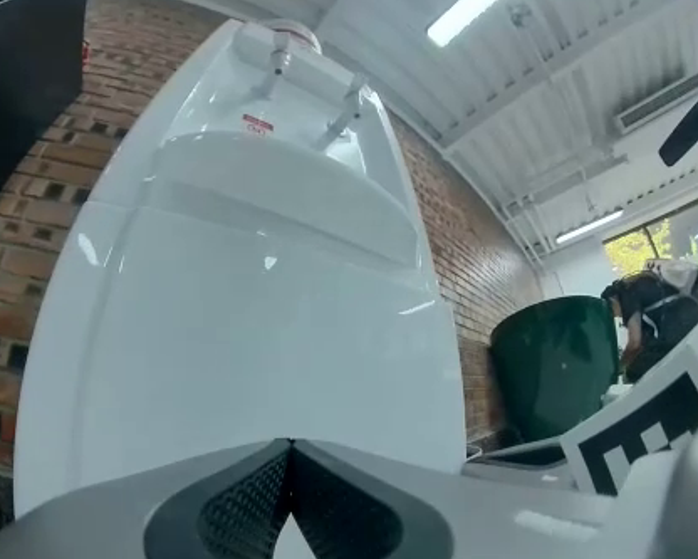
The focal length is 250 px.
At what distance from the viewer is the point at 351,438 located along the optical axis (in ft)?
0.52

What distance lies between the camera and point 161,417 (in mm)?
88

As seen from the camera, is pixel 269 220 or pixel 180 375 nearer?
pixel 180 375

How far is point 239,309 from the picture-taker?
0.13 m

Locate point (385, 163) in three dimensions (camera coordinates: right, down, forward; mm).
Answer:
(51, -152, 335)

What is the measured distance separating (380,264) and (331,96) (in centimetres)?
30.7

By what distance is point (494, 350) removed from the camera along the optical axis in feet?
4.47

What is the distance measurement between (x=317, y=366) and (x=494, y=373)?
5.295 feet

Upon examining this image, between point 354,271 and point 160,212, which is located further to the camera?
point 354,271

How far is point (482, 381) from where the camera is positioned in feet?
4.12

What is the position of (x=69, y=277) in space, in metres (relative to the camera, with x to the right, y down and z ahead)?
(-0.123, -0.007, 0.072)

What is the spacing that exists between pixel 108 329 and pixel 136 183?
8.4 cm

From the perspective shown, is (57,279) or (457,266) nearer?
(57,279)

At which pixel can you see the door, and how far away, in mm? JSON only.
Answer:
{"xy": [249, 350], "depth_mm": 132}

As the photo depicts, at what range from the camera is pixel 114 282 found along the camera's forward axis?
90mm

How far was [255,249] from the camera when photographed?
151 millimetres

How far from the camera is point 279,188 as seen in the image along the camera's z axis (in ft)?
0.51

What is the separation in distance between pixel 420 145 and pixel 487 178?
4.672 ft
